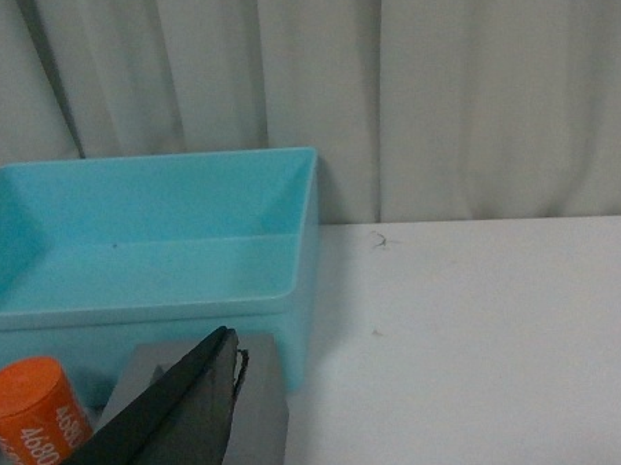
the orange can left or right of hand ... Left.
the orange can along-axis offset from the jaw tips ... 136 mm.
